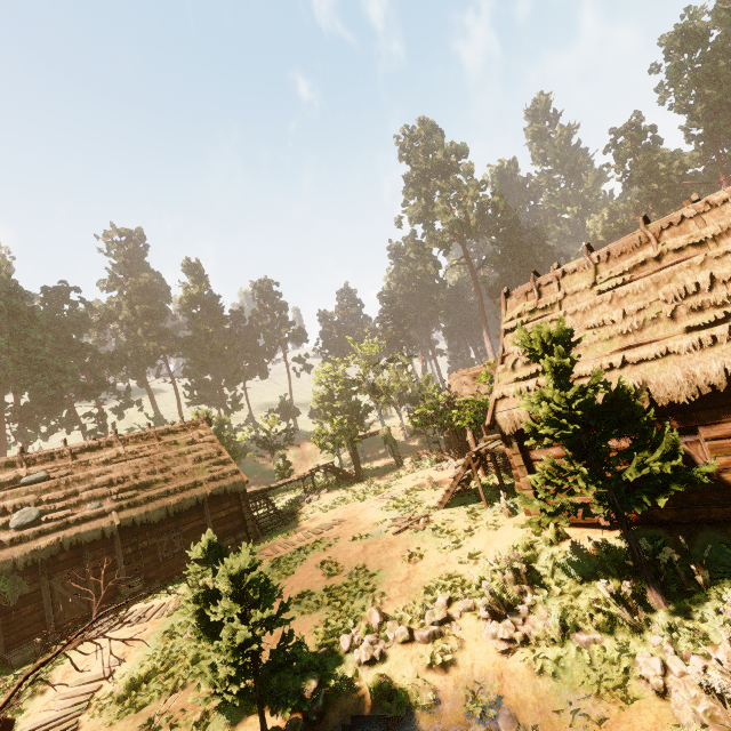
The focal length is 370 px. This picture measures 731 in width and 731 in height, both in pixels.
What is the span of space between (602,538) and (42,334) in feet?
185

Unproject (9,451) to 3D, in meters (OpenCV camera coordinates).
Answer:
(-61.87, 15.00, 63.56)

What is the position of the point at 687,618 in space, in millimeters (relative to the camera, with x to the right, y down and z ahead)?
(6096, 4797, 6930)

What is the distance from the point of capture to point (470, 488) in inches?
667

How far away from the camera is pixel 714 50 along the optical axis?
47.7m

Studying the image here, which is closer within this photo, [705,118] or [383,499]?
[383,499]

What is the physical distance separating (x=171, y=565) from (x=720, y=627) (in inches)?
786

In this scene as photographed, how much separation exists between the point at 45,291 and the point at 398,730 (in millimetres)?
60854

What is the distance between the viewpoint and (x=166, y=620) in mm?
12766

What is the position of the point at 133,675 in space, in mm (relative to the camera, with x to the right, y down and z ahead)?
(-6707, 8948, 10547)

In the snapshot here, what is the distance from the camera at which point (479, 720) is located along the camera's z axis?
709 centimetres

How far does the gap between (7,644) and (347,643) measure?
14303 millimetres

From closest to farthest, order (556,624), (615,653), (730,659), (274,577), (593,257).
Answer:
1. (730,659)
2. (615,653)
3. (556,624)
4. (593,257)
5. (274,577)

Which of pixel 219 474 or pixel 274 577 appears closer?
pixel 274 577

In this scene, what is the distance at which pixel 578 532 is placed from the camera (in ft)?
33.8

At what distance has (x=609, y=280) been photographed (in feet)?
37.7

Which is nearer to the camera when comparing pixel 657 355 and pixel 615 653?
pixel 615 653

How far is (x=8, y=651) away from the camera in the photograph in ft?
45.0

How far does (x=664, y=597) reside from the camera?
7.35 metres

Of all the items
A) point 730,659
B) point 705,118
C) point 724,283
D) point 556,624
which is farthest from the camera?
point 705,118

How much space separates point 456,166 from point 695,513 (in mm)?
67142

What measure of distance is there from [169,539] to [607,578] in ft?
60.1

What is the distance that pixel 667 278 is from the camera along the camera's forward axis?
32.6ft
